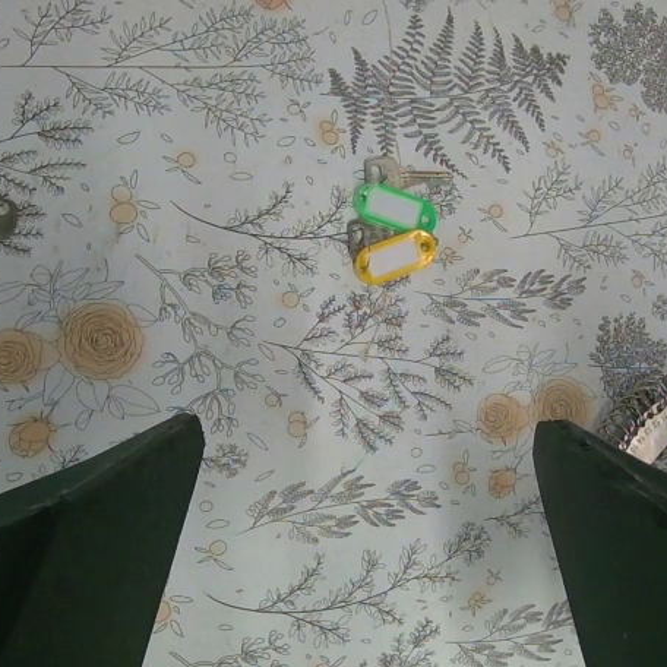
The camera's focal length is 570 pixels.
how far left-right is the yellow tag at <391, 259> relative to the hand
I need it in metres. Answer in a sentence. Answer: Measured left/right from the fingertips, the yellow tag at <391, 259> sits 0.011 metres right.
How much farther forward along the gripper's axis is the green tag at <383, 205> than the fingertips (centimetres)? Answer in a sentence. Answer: Along where the gripper points, the separation between its tips and the green tag at <383, 205> is 18.8 centimetres.
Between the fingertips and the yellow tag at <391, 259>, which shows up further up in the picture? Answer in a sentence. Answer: The yellow tag at <391, 259> is further up in the picture.
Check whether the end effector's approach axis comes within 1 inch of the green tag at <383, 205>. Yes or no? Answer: no
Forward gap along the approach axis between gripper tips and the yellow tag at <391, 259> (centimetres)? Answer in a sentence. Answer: To be level with the yellow tag at <391, 259>, the gripper must still advance 16.4 centimetres.
